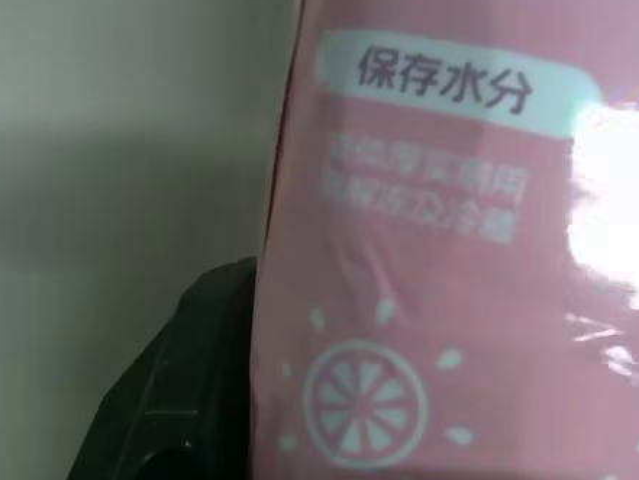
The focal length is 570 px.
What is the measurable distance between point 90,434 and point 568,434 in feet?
0.166

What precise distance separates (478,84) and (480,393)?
0.101 ft

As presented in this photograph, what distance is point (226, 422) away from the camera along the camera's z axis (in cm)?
6.2

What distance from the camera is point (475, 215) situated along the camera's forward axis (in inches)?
2.22

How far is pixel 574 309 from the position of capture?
0.058 metres

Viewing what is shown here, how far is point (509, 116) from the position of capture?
56mm

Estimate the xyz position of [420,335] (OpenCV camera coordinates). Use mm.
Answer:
(10, 10, 57)

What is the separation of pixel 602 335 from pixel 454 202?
0.021m

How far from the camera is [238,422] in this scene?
2.53 inches

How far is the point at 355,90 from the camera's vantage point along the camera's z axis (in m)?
0.059

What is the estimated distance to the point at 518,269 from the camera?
57mm

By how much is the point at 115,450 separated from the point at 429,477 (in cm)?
3.2

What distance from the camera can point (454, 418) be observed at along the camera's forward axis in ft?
0.188

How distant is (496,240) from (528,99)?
1.4 cm

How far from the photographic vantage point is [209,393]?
0.061m

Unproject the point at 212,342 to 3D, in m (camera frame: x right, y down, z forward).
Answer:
(-0.012, 0.012, 0.066)

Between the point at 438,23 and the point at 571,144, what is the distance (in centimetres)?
1.8

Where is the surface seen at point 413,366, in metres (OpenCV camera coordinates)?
(0.009, 0.013, 0.057)
